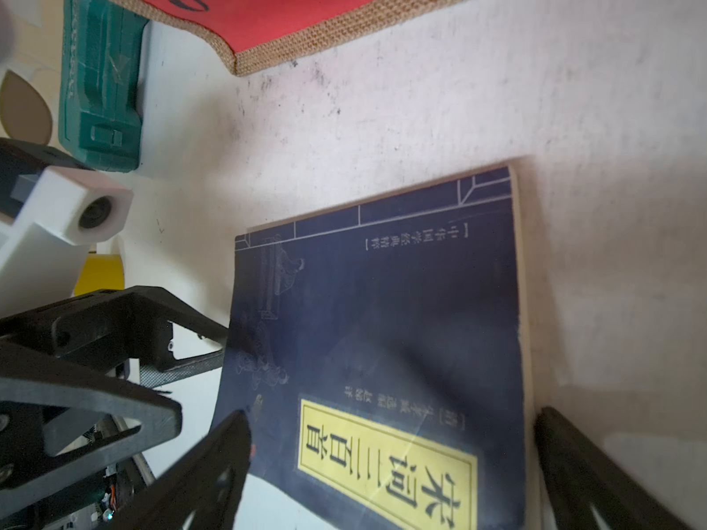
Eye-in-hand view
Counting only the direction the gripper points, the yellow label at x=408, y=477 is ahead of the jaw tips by 0.3in.
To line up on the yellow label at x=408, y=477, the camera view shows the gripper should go down.
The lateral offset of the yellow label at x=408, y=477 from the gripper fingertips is 0.3in to the right.
